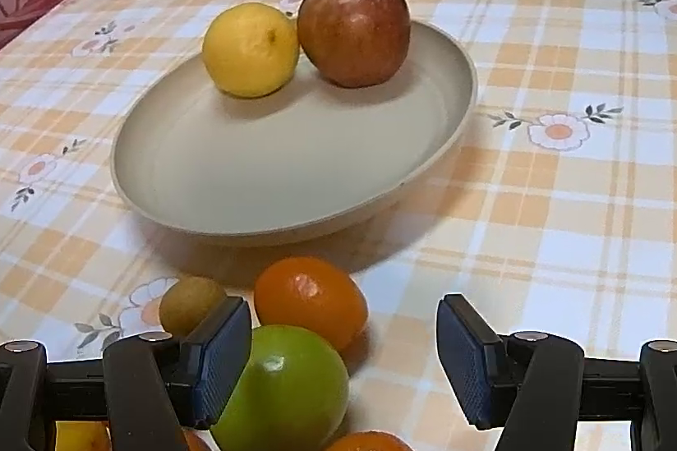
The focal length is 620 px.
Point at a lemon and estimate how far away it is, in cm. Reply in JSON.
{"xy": [250, 43], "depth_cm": 33.7}
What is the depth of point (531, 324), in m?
0.217
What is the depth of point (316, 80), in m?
0.370
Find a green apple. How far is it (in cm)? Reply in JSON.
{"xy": [287, 403], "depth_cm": 17.3}
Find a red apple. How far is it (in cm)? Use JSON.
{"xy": [352, 21], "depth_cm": 32.4}
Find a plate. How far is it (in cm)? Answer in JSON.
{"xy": [301, 163], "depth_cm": 31.5}
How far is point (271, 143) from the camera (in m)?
0.333
